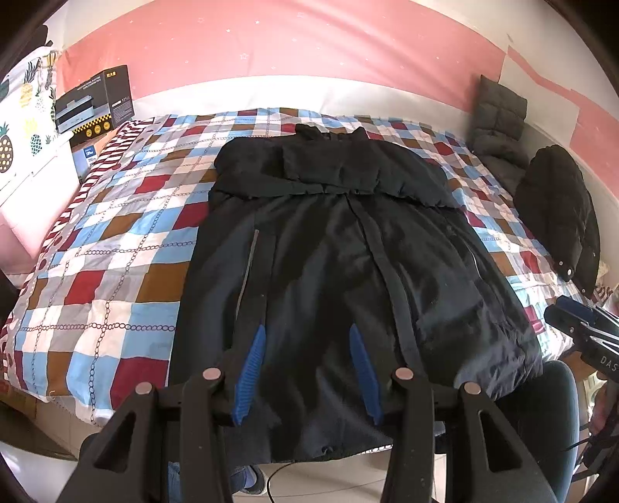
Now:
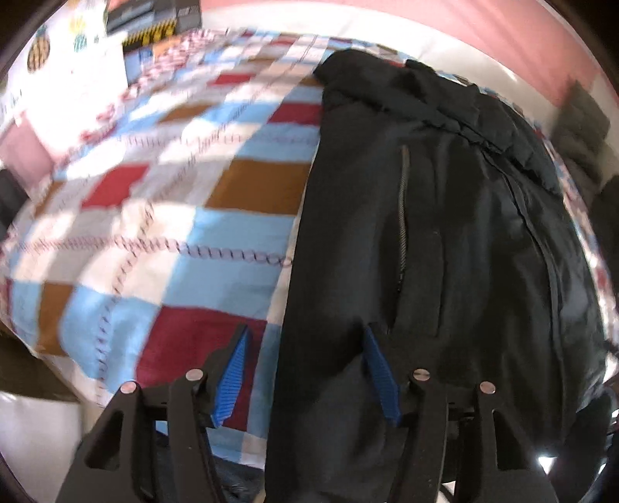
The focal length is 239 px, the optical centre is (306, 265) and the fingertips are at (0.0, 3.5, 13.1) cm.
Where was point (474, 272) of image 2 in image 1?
[297, 317]
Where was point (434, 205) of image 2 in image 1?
[269, 271]
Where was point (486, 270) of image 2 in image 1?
[311, 312]
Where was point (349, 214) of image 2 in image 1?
[202, 298]
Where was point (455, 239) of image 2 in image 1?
[279, 296]
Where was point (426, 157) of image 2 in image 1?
[272, 234]
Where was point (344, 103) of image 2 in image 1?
[223, 200]
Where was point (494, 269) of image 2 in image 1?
[318, 309]
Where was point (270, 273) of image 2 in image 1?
[169, 336]
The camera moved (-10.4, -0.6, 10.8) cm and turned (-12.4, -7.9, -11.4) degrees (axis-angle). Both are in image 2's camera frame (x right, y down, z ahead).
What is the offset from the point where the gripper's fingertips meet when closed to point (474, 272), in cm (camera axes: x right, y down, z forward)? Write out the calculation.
Same point in image 1: (297, 317)
Lens distortion: too large to triangulate
Depth by eye: about 14.1 cm
Right of the camera: about 12.2 cm
Down from the camera: about 0.5 cm
From the fingertips = (right, down, depth) - fingertips = (12.2, 0.5, 14.1) - (0.0, 3.5, 13.1) = (12.2, -3.0, 1.0) cm
If I closed now, would that point be between the fingertips? no
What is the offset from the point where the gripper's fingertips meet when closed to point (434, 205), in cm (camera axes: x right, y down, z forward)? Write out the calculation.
Same point in image 1: (269, 271)
Lens distortion: too large to triangulate
Depth by eye: about 16.7 cm
Right of the camera: about 10.2 cm
Down from the camera: about -4.9 cm
From the fingertips = (right, down, depth) - fingertips = (10.2, -4.9, 16.7) - (0.0, 3.5, 13.1) = (10.2, -8.4, 3.6) cm
If I closed now, would that point be between the fingertips? no
